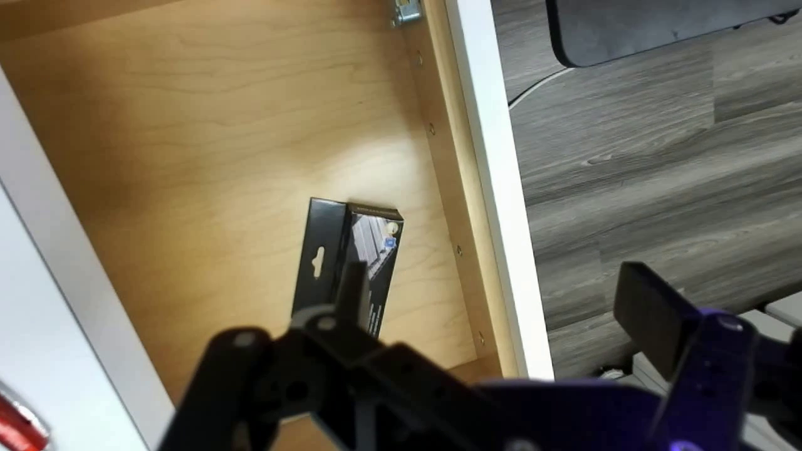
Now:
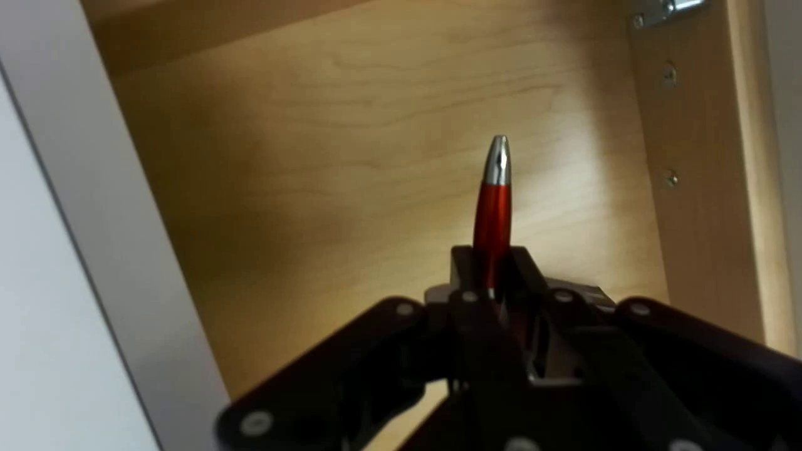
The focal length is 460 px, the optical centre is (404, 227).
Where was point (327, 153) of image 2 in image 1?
[181, 114]
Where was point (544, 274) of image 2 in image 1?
[358, 202]
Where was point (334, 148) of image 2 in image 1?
[187, 109]
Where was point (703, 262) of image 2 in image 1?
[450, 185]
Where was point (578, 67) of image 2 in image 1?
[369, 50]
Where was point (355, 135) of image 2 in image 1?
[204, 99]
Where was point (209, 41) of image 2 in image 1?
[68, 19]
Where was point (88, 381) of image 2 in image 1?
[12, 257]
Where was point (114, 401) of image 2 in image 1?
[31, 269]
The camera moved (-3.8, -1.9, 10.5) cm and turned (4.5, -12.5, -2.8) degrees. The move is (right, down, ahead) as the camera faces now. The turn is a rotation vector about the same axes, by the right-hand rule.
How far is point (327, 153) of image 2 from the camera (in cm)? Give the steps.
Match in image 1: (181, 114)
Lens distortion: small
Without the rotation = (181, 114) rotated by (-4.5, 12.5, 2.8) degrees = (301, 151)
Shift in x = 301 - 327 = -26 px
Pixels from centre = 301 - 404 = -103 px
Depth = (focal length * move right - pixels from centre * move ahead) / shift = (460 * (-3.8) - (-103) * 10.5) / (-26) = (-1748 - (-1081.5)) / (-26) = -666.5 / (-26) = 25.6 cm
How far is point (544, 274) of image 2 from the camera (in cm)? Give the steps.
Match in image 1: (358, 202)
Lens distortion: small
Without the rotation = (358, 202) rotated by (-4.5, 12.5, 2.8) degrees = (459, 239)
Shift in x = 459 - 544 = -85 px
Pixels from centre = 459 - 404 = 55 px
Depth = (focal length * move right - pixels from centre * move ahead) / shift = (460 * (-3.8) - 55 * 10.5) / (-85) = (-1748 - 577.5) / (-85) = -2325.5 / (-85) = 27.4 cm
